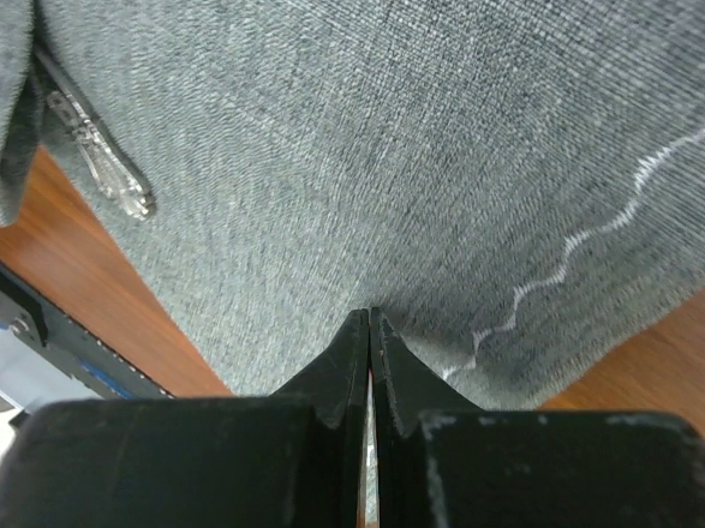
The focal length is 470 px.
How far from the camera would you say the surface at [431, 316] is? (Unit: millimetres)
141 mm

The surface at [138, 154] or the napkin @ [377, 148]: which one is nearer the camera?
the napkin @ [377, 148]

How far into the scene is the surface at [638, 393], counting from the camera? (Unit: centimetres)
12.0 cm

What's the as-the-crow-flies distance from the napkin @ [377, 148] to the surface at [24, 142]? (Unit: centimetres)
13.3 cm

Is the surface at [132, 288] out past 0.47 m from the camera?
no

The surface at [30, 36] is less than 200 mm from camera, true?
yes

